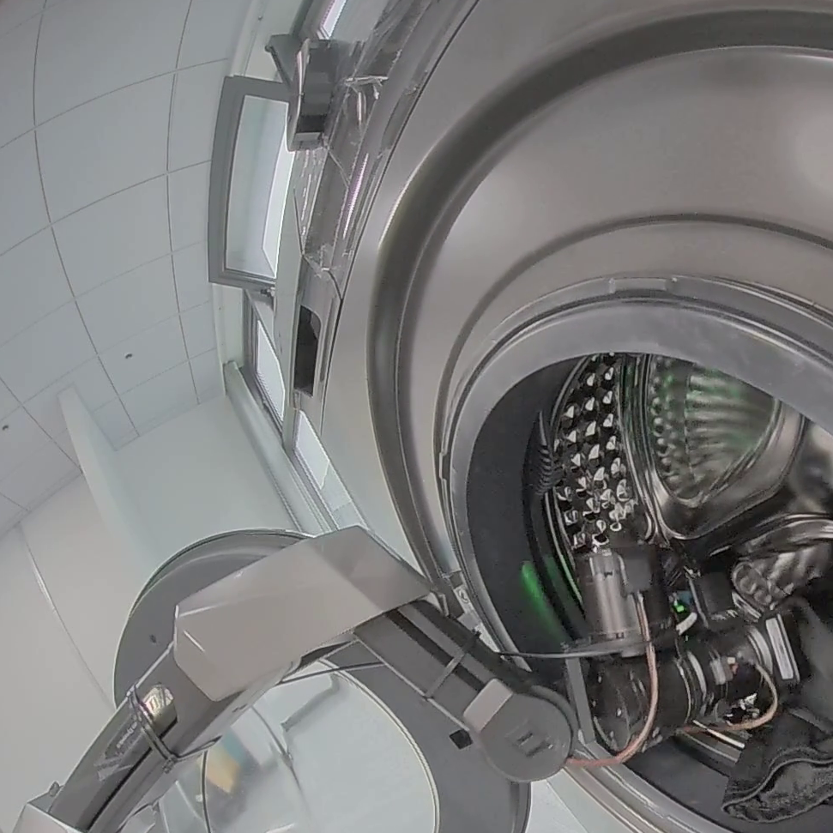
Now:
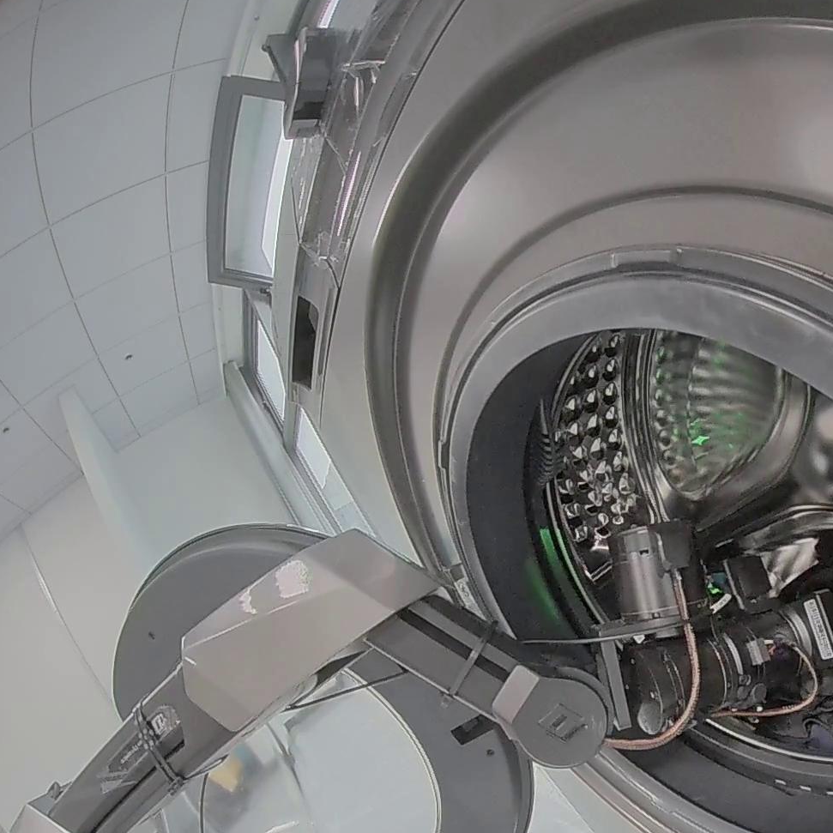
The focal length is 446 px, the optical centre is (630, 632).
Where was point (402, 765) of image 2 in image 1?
[401, 769]
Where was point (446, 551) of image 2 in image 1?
[445, 558]
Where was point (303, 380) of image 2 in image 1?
[304, 387]
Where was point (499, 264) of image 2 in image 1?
[500, 284]
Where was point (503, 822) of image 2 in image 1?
[500, 825]
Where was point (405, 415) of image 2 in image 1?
[406, 426]
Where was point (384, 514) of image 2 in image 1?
[383, 519]
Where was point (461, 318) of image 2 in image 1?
[462, 334]
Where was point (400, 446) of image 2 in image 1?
[401, 455]
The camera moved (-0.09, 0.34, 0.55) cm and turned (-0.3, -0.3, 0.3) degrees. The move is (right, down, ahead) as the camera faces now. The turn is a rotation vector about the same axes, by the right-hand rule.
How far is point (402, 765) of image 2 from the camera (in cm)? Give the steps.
In image 1: (401, 769)
Lens distortion: too large to triangulate
Depth ≈ 34.7 cm
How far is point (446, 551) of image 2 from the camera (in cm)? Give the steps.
In image 1: (445, 558)
Lens distortion: too large to triangulate
Depth ≈ 31.0 cm
